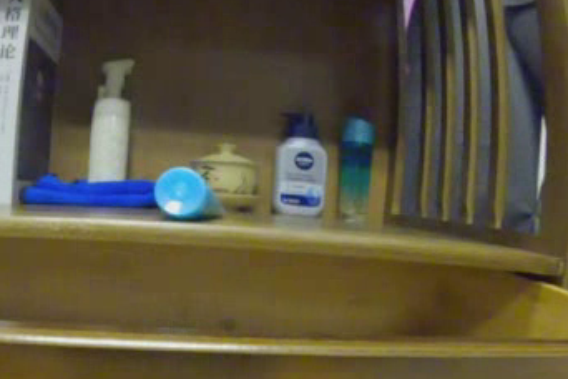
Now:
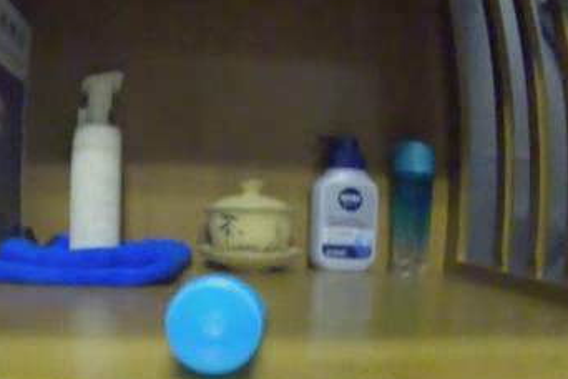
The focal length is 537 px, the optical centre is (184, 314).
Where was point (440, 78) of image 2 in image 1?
[386, 70]
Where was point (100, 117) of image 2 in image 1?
[115, 92]
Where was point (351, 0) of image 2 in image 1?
[316, 7]
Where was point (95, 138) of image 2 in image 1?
[111, 107]
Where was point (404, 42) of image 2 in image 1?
[358, 40]
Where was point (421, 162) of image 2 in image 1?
[362, 134]
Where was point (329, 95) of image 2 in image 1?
[293, 80]
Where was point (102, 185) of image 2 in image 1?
[114, 140]
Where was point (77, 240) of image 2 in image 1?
[94, 178]
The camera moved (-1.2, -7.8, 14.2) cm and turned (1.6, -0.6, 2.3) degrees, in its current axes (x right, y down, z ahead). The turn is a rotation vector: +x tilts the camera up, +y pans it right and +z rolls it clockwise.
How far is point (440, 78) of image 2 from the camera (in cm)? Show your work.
Match in image 1: (386, 70)
Lens distortion: too large to triangulate
Depth ≈ 46.1 cm
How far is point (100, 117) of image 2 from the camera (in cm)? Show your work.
Match in image 1: (115, 92)
Lens distortion: too large to triangulate
Depth ≈ 43.7 cm
